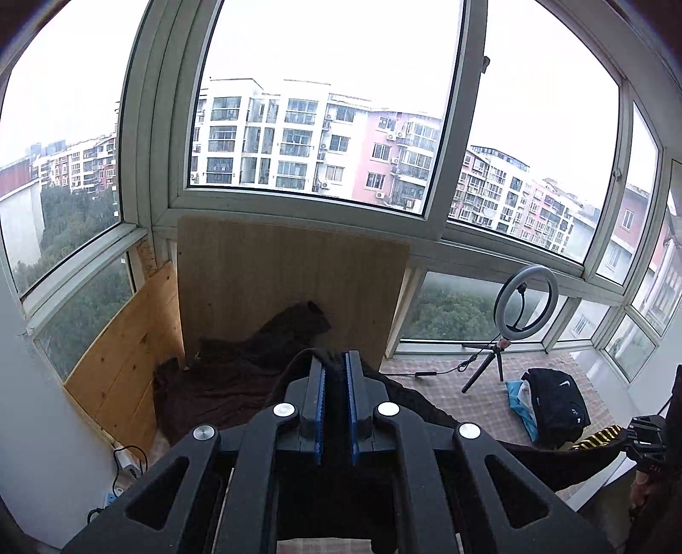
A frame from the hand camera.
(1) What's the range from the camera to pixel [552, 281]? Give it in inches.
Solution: 21.8 inches
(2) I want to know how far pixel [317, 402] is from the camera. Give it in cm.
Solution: 8.2 centimetres
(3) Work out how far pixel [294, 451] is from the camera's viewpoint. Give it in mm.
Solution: 63 millimetres
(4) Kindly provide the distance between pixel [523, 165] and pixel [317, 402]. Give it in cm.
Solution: 75.9 centimetres
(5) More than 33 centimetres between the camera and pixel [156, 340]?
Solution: Yep
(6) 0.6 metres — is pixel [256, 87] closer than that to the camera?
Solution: Yep
